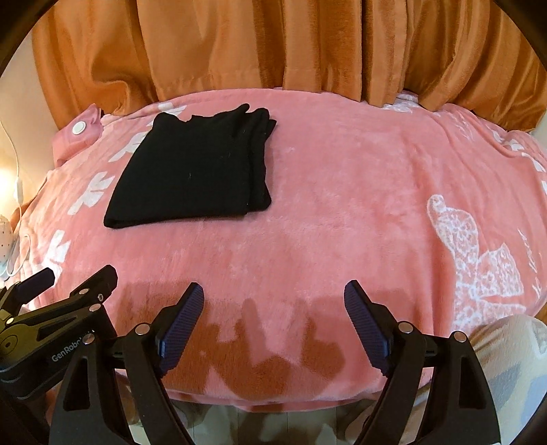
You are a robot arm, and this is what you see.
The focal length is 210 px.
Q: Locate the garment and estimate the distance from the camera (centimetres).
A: column 191, row 171, 24 centimeters
